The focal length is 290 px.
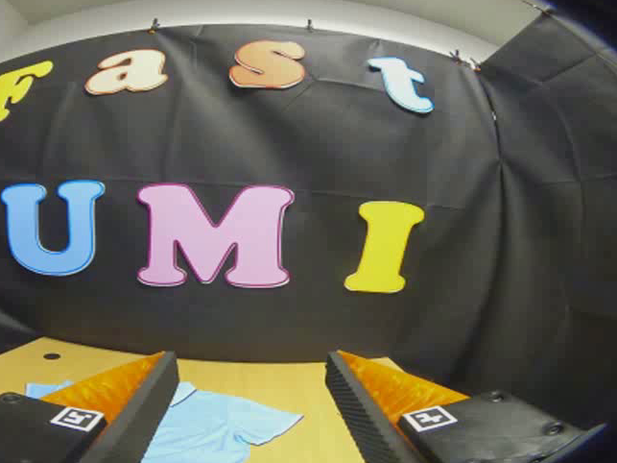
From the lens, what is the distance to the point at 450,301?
0.826 m

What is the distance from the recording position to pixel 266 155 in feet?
2.105

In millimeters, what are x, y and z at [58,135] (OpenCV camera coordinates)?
(-616, -306, 485)

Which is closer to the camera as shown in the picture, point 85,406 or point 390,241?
point 85,406

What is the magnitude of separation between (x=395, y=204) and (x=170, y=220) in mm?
561

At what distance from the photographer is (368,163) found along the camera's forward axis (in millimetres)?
699

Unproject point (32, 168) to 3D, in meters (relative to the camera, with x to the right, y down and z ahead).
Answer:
(-0.702, -0.216, 0.469)

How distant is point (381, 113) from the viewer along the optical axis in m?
0.681

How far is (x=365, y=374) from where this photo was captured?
0.379ft

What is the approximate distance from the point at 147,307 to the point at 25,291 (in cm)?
39.3

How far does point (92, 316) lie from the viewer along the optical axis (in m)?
0.604

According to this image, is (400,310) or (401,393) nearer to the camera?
(401,393)

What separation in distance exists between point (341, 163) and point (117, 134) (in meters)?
0.548

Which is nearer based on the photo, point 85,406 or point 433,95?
point 85,406

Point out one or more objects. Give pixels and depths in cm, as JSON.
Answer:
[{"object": "wooden tabletop", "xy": [308, 449], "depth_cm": 39.4}]

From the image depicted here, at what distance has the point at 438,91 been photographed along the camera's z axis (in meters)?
0.700

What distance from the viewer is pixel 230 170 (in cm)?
62.9

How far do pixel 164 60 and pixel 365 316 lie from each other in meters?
0.964
